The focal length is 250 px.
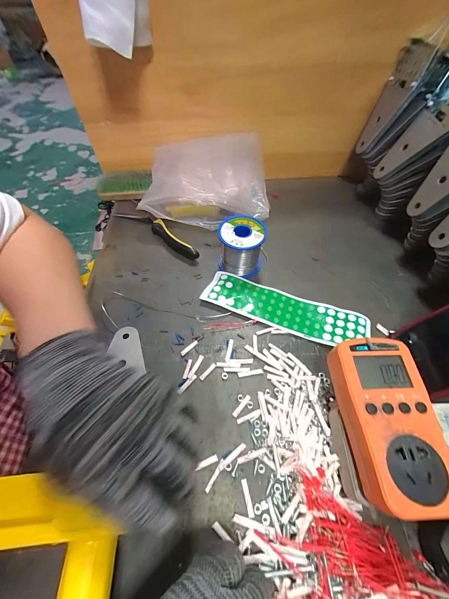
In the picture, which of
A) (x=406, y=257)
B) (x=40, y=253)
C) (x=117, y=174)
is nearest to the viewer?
(x=40, y=253)

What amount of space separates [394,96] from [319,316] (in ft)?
1.226

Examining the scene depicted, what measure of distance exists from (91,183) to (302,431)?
2344 millimetres

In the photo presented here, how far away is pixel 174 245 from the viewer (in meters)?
0.396

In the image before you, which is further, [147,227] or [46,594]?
[147,227]

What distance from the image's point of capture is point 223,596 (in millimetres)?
147

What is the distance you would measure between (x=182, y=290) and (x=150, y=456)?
9.19 inches

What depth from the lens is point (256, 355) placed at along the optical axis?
0.301 meters

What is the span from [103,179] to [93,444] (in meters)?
0.490

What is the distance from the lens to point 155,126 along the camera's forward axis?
0.436 metres

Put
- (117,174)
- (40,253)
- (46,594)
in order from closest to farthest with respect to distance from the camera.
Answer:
1. (46,594)
2. (40,253)
3. (117,174)

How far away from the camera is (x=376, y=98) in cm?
43.0

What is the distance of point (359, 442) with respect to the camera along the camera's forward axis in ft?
0.650

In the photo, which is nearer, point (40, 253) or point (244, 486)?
point (244, 486)

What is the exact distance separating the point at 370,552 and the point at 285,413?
0.384ft

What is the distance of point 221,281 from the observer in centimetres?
35.9

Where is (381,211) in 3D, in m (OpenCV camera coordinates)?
(0.287, -0.161, 0.449)

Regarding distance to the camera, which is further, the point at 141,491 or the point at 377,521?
the point at 377,521

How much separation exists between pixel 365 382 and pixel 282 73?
48.0 cm

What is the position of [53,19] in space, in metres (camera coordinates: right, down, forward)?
(-0.214, -0.349, 0.308)

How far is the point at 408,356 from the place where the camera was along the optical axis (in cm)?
22.4

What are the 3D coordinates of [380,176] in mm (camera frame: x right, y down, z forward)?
(256, -201, 404)

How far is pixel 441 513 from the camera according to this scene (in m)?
0.166
